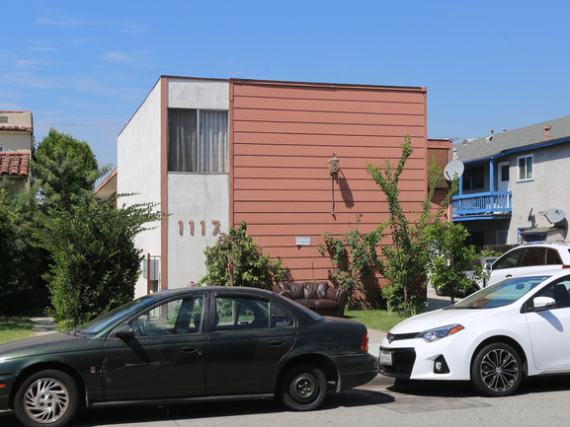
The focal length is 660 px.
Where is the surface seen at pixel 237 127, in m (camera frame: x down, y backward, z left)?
(-2.20, -16.98, 1.22)

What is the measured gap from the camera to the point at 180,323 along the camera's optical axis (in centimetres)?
731

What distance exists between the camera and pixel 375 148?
1794 cm

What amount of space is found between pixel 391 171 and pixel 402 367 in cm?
1000

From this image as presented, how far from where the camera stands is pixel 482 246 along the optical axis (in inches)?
1437

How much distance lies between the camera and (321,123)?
1755 cm

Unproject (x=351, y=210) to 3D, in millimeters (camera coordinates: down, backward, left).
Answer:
(-79, -17629, -1761)

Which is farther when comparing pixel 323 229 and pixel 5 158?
pixel 5 158

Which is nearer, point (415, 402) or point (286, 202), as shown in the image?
point (415, 402)

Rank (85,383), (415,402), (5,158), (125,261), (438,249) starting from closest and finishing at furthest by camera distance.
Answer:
(85,383) → (415,402) → (125,261) → (438,249) → (5,158)

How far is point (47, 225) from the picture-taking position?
11.4 meters

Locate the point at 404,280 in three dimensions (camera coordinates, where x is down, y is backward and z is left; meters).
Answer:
(1.65, -16.26, -2.93)

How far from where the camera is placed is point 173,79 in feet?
54.4

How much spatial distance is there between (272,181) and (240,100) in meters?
2.25

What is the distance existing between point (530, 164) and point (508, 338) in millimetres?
26301

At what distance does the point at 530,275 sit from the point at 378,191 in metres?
8.90

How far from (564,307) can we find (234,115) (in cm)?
1041

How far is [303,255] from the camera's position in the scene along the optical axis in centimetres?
1724

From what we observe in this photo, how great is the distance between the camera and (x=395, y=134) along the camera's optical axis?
18132 millimetres

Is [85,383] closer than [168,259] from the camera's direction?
Yes

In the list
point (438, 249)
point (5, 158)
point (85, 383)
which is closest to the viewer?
point (85, 383)

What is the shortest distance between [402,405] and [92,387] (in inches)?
142

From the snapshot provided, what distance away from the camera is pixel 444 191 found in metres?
23.8
